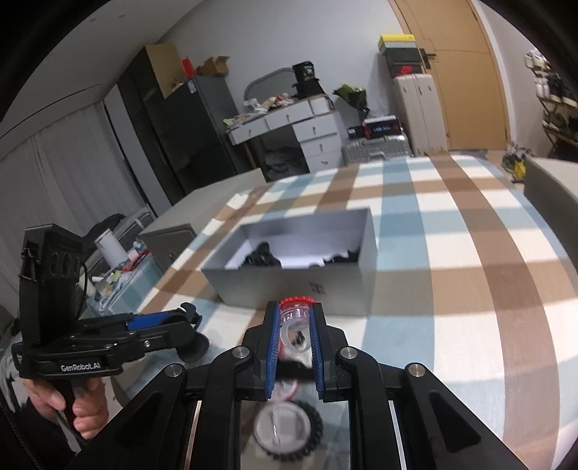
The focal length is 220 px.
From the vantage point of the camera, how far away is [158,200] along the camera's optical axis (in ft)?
8.733

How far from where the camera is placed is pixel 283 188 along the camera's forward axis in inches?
23.37

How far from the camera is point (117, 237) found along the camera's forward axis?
51.61 inches

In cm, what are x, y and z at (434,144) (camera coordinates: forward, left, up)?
(124.7, -100.8, 77.2)

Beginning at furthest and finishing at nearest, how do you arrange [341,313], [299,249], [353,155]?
1. [353,155]
2. [299,249]
3. [341,313]

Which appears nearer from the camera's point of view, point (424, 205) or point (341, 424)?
point (341, 424)

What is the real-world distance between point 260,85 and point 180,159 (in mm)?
1198

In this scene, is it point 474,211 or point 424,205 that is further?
point 424,205

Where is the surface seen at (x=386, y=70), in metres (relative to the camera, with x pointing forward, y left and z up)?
(1.351, -0.799, 1.587)

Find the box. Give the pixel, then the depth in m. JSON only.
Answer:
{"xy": [300, 286], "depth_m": 0.197}

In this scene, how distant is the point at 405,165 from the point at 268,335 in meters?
0.520

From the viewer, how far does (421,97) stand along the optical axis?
1.072 meters

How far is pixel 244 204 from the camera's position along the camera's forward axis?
0.604m

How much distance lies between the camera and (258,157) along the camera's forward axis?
2137mm

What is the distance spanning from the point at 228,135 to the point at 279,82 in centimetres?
71.0

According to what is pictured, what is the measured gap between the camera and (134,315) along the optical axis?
0.171m

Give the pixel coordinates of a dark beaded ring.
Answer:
(289,430)

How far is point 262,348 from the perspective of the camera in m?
0.081

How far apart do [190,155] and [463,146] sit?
9.106ft
